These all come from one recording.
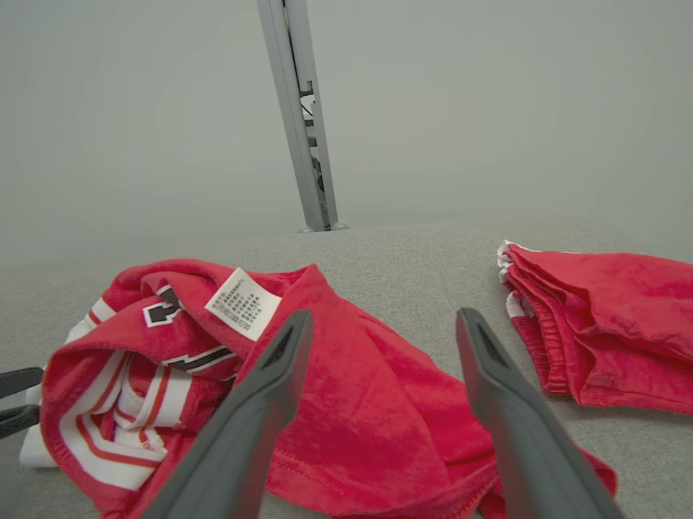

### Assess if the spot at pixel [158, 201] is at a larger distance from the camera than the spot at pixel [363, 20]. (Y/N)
Y

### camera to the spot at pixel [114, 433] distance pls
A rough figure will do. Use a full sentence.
The camera sees the spot at pixel [114, 433] at a depth of 19 centimetres.

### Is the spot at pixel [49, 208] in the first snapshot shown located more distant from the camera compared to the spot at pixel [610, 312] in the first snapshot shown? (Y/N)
Y

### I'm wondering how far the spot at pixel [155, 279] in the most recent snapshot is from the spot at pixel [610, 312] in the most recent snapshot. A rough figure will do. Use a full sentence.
Going straight from the spot at pixel [610, 312] in the most recent snapshot to the spot at pixel [155, 279] in the most recent snapshot covers 25 centimetres.

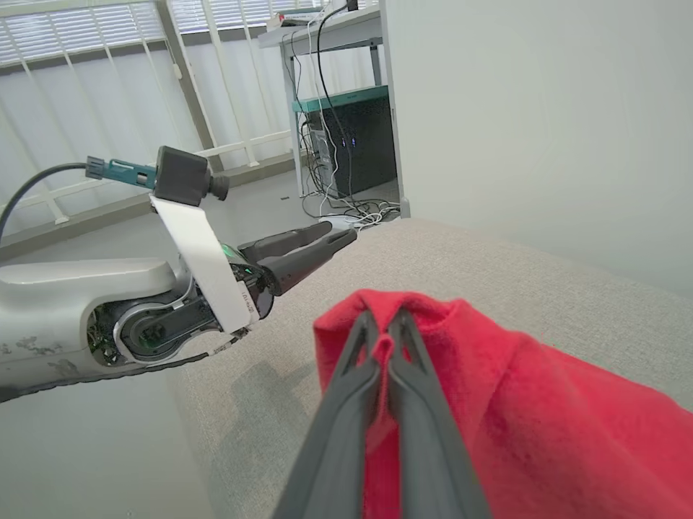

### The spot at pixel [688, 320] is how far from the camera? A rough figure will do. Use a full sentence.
The camera sees the spot at pixel [688, 320] at a depth of 35 centimetres.

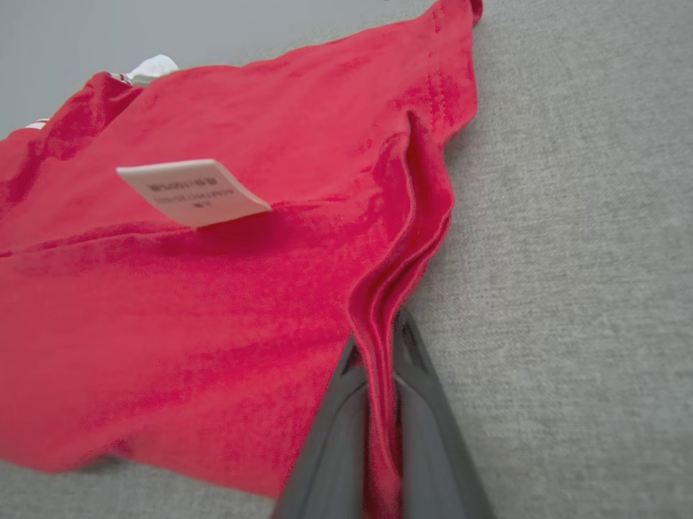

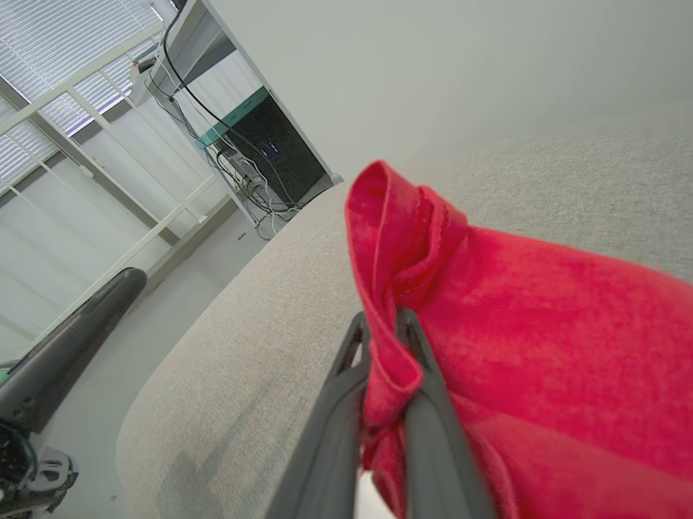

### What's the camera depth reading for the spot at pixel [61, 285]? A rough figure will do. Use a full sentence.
In camera coordinates, the spot at pixel [61, 285] has a depth of 228 centimetres.

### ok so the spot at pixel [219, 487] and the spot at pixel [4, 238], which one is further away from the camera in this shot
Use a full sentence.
In this photo, of the spot at pixel [219, 487] and the spot at pixel [4, 238], the more distant one is the spot at pixel [4, 238].

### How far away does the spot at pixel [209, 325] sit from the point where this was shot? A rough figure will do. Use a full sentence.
Measured from the camera, the spot at pixel [209, 325] is 46 centimetres away.

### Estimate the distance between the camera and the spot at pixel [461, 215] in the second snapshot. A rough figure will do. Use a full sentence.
Relative to the camera, the spot at pixel [461, 215] in the second snapshot sits at a depth of 98 centimetres.

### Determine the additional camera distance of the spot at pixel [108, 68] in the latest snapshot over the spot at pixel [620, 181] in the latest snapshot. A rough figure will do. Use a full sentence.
The spot at pixel [108, 68] in the latest snapshot is farther from the camera than the spot at pixel [620, 181] in the latest snapshot by 205 centimetres.

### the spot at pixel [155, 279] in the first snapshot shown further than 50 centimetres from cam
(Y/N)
N

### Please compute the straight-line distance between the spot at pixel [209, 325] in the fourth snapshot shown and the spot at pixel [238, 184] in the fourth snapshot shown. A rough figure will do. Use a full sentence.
As the crow flies, the spot at pixel [209, 325] in the fourth snapshot shown to the spot at pixel [238, 184] in the fourth snapshot shown is 159 centimetres.

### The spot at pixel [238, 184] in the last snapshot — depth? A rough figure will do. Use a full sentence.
Along the camera's viewing axis, the spot at pixel [238, 184] in the last snapshot is 193 centimetres out.

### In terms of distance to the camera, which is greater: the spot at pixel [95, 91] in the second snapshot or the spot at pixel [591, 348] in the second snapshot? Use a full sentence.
As for the spot at pixel [95, 91] in the second snapshot and the spot at pixel [591, 348] in the second snapshot, the farther away is the spot at pixel [95, 91] in the second snapshot.

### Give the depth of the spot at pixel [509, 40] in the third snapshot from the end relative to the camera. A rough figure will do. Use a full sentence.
The scene depth at the spot at pixel [509, 40] in the third snapshot from the end is 72 centimetres.

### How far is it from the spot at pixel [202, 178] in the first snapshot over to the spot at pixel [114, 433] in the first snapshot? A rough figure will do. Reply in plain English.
Straight-line distance, the spot at pixel [202, 178] in the first snapshot to the spot at pixel [114, 433] in the first snapshot: 61 centimetres.

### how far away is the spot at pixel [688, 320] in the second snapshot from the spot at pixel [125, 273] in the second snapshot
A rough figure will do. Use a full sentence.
The straight-line distance between the spot at pixel [125, 273] in the second snapshot and the spot at pixel [688, 320] in the second snapshot is 53 centimetres.

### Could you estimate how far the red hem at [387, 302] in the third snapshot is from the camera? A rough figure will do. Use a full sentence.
The camera sees the red hem at [387, 302] in the third snapshot at a depth of 9 centimetres.

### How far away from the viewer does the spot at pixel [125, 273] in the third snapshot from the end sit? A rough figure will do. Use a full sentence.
The spot at pixel [125, 273] in the third snapshot from the end has a depth from the camera of 23 centimetres.

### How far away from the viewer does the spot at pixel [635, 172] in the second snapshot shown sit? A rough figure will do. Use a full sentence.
The camera is separated from the spot at pixel [635, 172] in the second snapshot shown by 59 centimetres.

